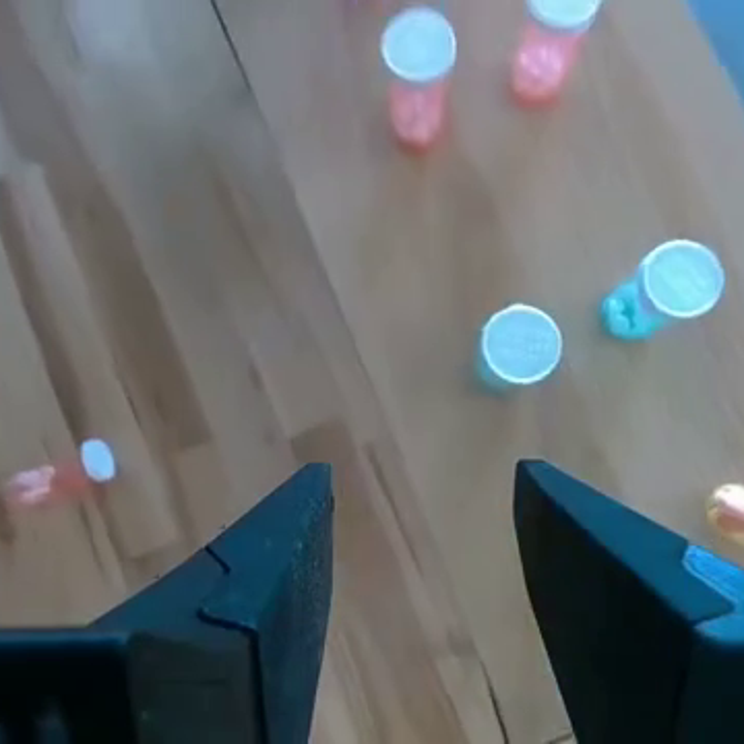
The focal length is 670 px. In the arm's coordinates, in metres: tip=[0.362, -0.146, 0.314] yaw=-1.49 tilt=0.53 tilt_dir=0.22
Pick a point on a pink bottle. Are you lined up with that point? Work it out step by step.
Pink bottle: at (548, 71)
Spot straight below the gripper: (429, 485)
Offset right in the picture ≈ 0.051 m
Offset up in the picture ≈ 0.169 m
Picture right, in the arm's axes = (cos(yaw), sin(yaw)) = (cos(-1.49), sin(-1.49)) = (0.081, -0.997)
Picture up, in the arm's axes = (-sin(yaw), cos(yaw)) = (0.997, 0.081)
Move = offset right × picture right + offset up × picture up = 0.051 × (0.081, -0.997) + 0.169 × (0.997, 0.081) = (0.173, -0.037) m
Goal = tip + move = (0.362, -0.146) + (0.173, -0.037) = (0.535, -0.183) m
Length of the move = √(0.173² + (-0.037)²) = 0.177 m
Lined up (within 0.02 m)? 0.177 ≥ 0.02, so no
